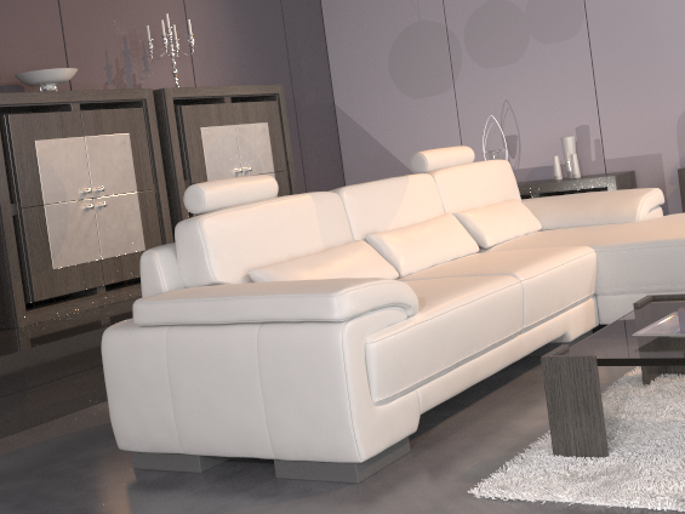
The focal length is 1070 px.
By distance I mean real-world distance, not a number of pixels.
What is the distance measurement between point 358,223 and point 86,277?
1754 millimetres

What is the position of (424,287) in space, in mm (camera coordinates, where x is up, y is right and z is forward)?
(-103, 280, 3644)

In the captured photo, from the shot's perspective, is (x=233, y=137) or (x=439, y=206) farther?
(x=233, y=137)

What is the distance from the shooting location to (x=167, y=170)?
19.3 ft

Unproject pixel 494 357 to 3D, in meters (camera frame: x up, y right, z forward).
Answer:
(-0.33, 0.51, 3.59)

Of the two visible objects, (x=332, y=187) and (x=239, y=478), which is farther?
(x=332, y=187)

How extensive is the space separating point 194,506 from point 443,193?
218 cm

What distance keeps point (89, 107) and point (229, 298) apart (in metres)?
2.93

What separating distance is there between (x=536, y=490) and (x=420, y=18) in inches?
204

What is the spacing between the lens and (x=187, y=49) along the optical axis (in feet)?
21.5

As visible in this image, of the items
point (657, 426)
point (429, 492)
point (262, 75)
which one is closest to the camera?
point (429, 492)

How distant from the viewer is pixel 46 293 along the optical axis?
5.08m

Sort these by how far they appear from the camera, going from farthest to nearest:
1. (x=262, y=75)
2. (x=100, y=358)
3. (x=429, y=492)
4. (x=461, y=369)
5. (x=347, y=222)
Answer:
(x=262, y=75) → (x=100, y=358) → (x=347, y=222) → (x=461, y=369) → (x=429, y=492)

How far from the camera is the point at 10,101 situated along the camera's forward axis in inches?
196

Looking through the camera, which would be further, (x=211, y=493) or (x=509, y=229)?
(x=509, y=229)

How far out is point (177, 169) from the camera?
5.87 meters

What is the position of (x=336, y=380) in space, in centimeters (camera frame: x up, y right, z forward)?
(-33, -2, 290)

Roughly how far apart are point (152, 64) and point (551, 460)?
4171mm

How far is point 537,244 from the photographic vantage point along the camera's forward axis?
455 centimetres

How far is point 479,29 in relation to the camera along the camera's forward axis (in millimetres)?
7092

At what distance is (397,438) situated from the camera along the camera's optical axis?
10.0ft

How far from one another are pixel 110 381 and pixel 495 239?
1.95 m

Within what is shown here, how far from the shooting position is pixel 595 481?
264 centimetres
